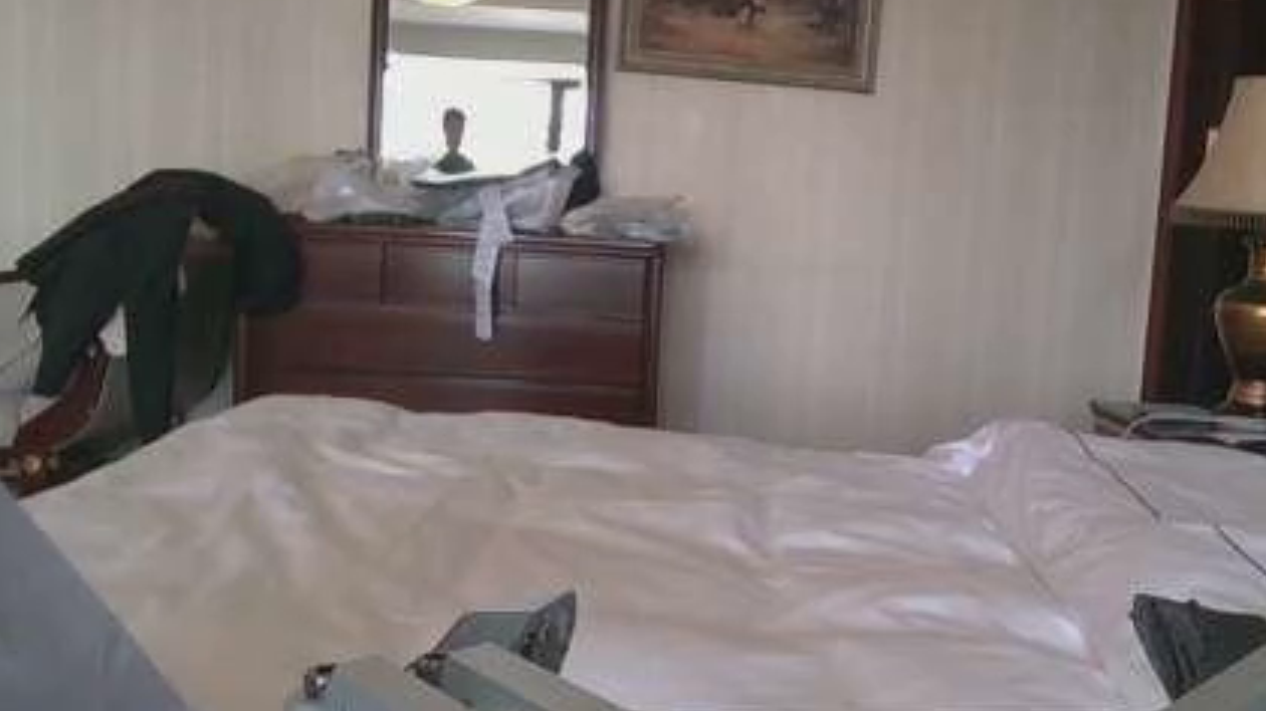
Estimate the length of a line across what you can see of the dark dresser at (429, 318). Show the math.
True span ≈ 101.4 cm
Endpoints: (290, 310), (657, 333)
Span in pixels = √((657 − 290)² + (333 − 310)²) = 368 px
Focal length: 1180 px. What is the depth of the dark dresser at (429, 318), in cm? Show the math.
Distance = focal length × true span / span in pixels = 1180 × 101.4 / 368 = 325.1 cm
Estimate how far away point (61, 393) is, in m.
2.941
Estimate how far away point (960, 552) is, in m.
1.274
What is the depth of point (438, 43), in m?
3.621
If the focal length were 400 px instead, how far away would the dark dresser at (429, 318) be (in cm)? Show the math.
Distance = focal length × true span / span in pixels = 400 × 101.4 / 368 = 110.2 cm
